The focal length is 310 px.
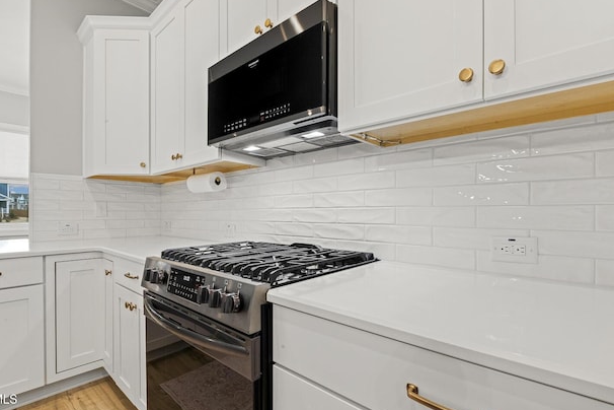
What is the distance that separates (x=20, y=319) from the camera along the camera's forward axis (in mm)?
1893

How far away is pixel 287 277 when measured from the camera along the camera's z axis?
3.35 feet

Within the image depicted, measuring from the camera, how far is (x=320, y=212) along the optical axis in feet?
5.24

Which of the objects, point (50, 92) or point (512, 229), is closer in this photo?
point (512, 229)

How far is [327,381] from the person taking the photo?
0.79 m

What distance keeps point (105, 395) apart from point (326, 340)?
2085 mm

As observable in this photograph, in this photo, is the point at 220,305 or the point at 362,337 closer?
the point at 362,337

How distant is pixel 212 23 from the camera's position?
1.72 meters

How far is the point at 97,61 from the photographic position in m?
2.38

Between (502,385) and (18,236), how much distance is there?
17.9ft

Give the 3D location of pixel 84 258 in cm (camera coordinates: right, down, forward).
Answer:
(-155, 37, 214)

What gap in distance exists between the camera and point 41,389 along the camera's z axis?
6.63ft

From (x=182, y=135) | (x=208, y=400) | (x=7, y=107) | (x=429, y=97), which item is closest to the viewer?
(x=429, y=97)

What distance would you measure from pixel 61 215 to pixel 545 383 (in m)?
3.00

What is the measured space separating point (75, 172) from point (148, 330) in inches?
68.2

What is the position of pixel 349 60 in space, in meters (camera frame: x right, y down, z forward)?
(0.15, -0.52, 1.10)

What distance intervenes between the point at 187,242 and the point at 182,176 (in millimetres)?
535

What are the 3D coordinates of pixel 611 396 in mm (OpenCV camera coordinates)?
(426, 267, 431)

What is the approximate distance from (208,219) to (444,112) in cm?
191

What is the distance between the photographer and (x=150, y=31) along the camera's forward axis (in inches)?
91.4

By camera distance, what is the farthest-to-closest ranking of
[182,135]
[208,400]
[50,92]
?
1. [50,92]
2. [182,135]
3. [208,400]

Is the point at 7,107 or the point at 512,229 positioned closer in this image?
the point at 512,229

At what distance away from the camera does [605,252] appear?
885 mm
